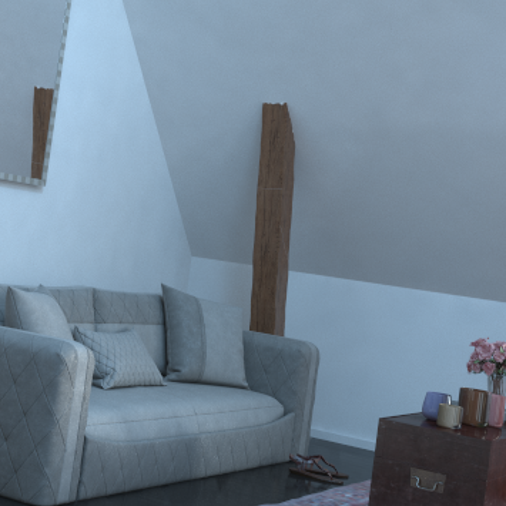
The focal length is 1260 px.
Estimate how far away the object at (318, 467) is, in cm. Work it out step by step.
Edges: (289, 464), (348, 475)
Actual size ≈ 29.0 cm
Size in the image = sqrt((348 - 289)^2 + (475 - 464)^2) = 60 px
Distance = focal length * actual size / size in the image = 1260 * 29.0 / 60 = 609.0 cm
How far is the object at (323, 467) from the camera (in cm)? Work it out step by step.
Edges: (290, 470), (349, 478)
Actual size ≈ 29.2 cm
Size in the image = sqrt((349 - 290)^2 + (478 - 470)^2) = 60 px
Distance = focal length * actual size / size in the image = 1260 * 29.2 / 60 = 613.2 cm
